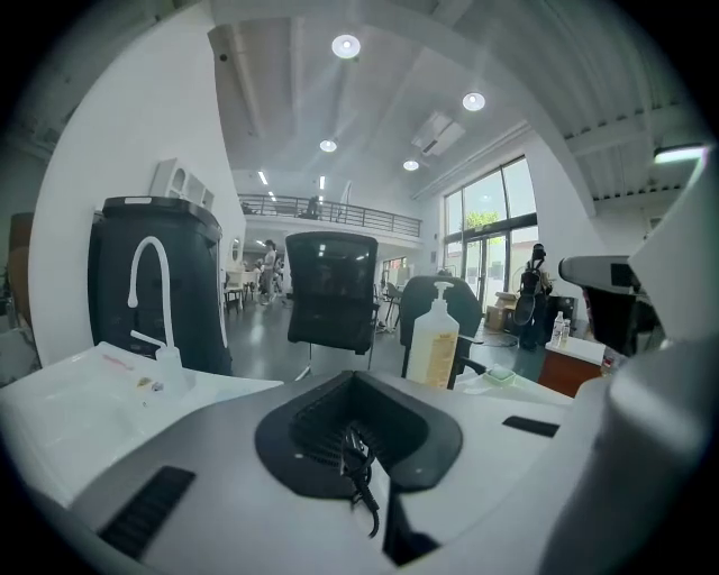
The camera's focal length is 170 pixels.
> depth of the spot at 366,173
about 5.42 m
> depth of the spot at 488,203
about 4.04 m
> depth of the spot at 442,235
about 5.78 m
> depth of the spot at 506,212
about 3.49 m
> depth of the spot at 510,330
about 2.73 m
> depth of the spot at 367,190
about 5.88 m
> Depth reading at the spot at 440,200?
about 5.68 m
